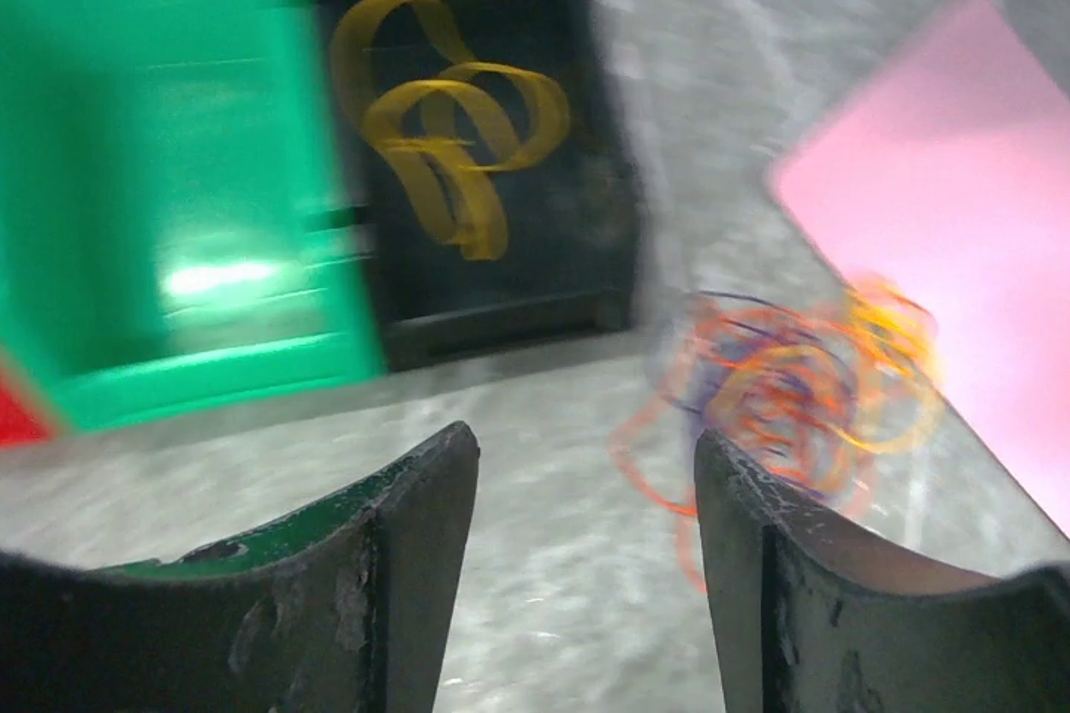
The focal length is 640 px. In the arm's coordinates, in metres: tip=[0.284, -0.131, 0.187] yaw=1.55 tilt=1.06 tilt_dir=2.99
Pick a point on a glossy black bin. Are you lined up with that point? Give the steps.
Glossy black bin: pixel (495, 308)
Going straight down, the gripper lands at: (517, 450)
Gap right in the picture ≈ -0.016 m
Gap up in the picture ≈ 0.060 m
Picture right, in the arm's axes = (cos(yaw), sin(yaw)) = (cos(1.55), sin(1.55)) = (0.021, 1.000)
Picture up, in the arm's axes = (-sin(yaw), cos(yaw)) = (-1.000, 0.021)
Move = gap right × picture right + gap up × picture up = -0.016 × (0.021, 1.000) + 0.060 × (-1.000, 0.021) = (-0.060, -0.015) m
Target = tip + move = (0.284, -0.131) + (-0.060, -0.015) = (0.224, -0.146) m
Length of the move = √((-0.060)² + (-0.015)²) = 0.062 m
Lined up (within 0.02 m)? 0.062 ≥ 0.02, so no
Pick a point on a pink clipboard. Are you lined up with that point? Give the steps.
Pink clipboard: pixel (960, 192)
Going straight down, the gripper lands at: (517, 450)
Gap right in the picture ≈ 0.266 m
Gap up in the picture ≈ 0.162 m
Picture right, in the arm's axes = (cos(yaw), sin(yaw)) = (cos(1.55), sin(1.55)) = (0.021, 1.000)
Picture up, in the arm's axes = (-sin(yaw), cos(yaw)) = (-1.000, 0.021)
Move = gap right × picture right + gap up × picture up = 0.266 × (0.021, 1.000) + 0.162 × (-1.000, 0.021) = (-0.156, 0.269) m
Target = tip + move = (0.284, -0.131) + (-0.156, 0.269) = (0.128, 0.138) m
Length of the move = √((-0.156)² + 0.269²) = 0.311 m
Lined up (within 0.02 m)? 0.311 ≥ 0.02, so no
